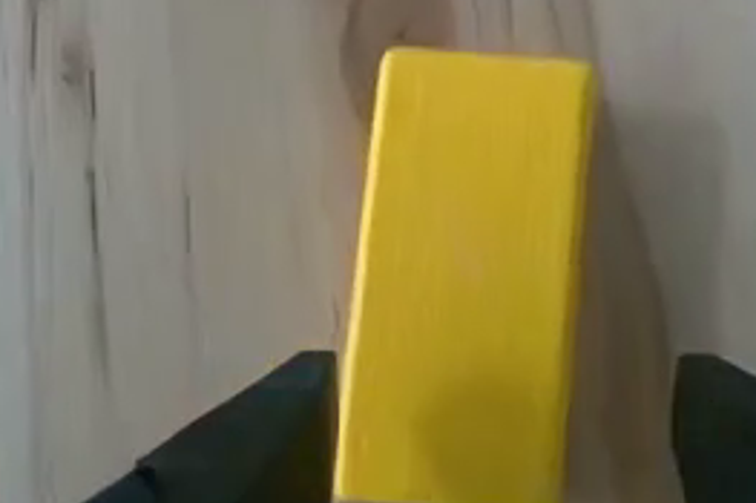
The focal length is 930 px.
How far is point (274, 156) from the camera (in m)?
0.141
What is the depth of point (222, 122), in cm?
14.3
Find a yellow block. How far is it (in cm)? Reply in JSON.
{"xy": [461, 283], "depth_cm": 11.6}
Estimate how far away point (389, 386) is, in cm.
11.4
